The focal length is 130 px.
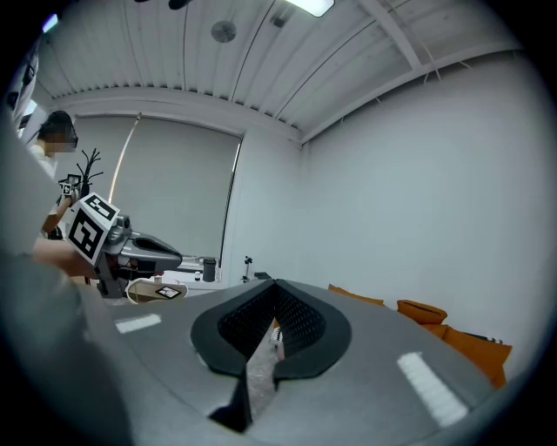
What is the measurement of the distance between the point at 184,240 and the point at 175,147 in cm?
140.2

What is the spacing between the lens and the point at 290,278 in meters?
2.04

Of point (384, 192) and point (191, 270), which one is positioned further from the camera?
point (191, 270)

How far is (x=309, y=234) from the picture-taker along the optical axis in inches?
74.15

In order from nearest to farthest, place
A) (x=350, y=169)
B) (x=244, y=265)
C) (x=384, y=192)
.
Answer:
(x=384, y=192) < (x=350, y=169) < (x=244, y=265)

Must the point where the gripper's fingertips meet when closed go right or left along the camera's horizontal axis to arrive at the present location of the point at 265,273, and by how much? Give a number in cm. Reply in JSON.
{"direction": "left", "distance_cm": 17.9}

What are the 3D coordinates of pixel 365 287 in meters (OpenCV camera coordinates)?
(0.832, 0.648, 1.050)

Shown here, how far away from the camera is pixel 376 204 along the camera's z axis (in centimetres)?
110.3

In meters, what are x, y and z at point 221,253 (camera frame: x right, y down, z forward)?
(-0.841, 0.480, 1.823)

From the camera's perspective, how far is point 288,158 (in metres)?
2.12

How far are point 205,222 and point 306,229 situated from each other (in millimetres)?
1487

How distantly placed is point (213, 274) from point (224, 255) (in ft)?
1.05

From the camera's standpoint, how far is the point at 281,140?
2.08m

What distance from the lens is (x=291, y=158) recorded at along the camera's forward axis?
2147 millimetres

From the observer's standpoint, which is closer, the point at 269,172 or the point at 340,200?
the point at 340,200

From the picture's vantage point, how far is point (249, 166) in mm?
1850

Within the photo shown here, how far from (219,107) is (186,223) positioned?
5.859 feet

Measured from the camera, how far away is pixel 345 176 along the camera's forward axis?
146.7cm

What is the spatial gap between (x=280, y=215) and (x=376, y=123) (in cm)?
176.1

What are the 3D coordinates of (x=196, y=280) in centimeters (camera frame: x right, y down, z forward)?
(-113.0, 81.9, 154.8)

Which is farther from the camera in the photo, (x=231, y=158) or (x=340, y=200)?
(x=231, y=158)

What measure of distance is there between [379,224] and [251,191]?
1.62 m

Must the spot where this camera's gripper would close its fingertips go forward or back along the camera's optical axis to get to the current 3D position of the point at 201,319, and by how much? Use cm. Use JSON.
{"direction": "back", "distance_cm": 5.7}

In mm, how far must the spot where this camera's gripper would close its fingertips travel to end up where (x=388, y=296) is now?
1327

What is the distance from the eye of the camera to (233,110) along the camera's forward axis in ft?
5.25

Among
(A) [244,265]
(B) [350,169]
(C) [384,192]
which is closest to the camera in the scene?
(C) [384,192]

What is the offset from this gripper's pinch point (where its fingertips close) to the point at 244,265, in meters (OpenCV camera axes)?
(-0.479, 0.580, 1.669)
